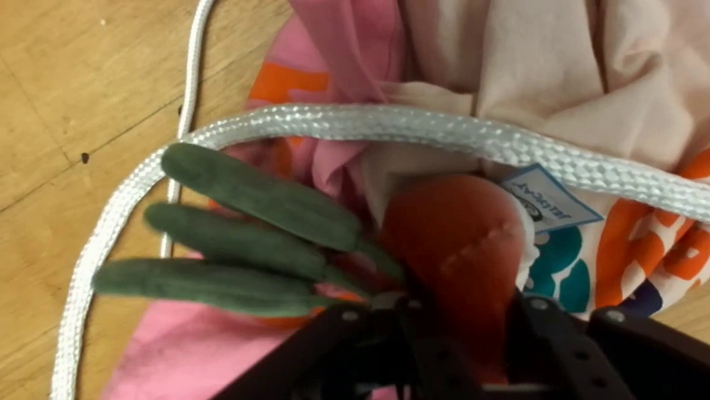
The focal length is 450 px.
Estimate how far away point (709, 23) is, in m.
0.161
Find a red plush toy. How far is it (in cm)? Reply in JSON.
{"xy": [456, 224], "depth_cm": 13.6}
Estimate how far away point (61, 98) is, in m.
0.261
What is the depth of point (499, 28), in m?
0.156
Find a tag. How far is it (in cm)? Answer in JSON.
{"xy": [545, 202], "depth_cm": 16.4}
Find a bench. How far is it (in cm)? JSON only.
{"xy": [35, 122], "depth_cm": 26.6}
